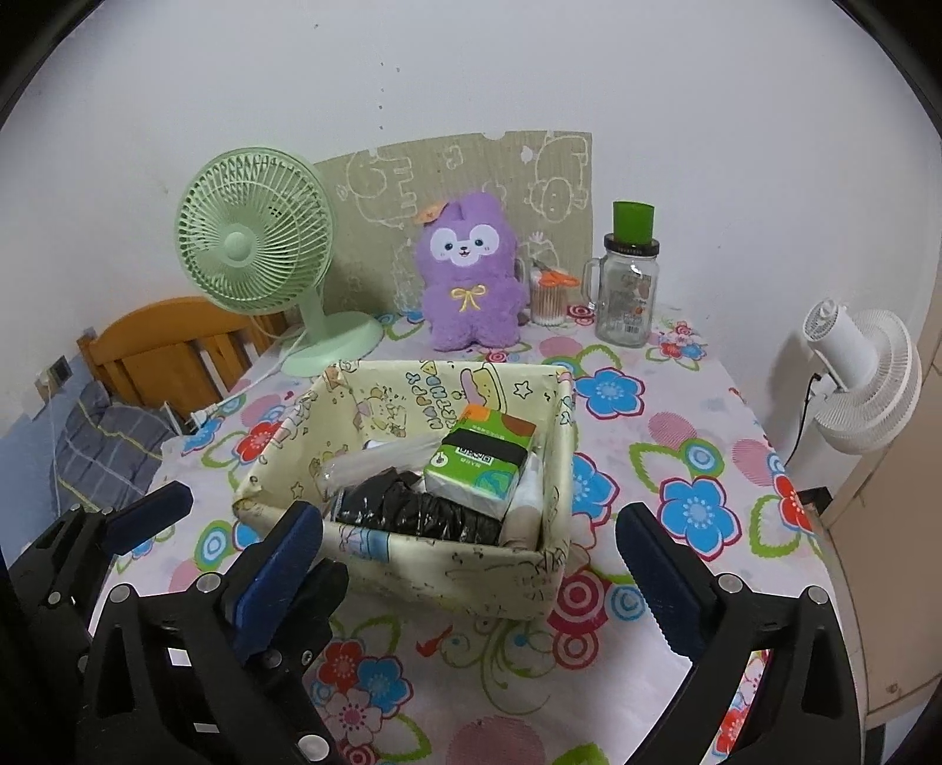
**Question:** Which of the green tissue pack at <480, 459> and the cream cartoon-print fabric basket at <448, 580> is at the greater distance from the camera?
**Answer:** the green tissue pack

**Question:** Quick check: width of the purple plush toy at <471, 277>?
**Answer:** 12 cm

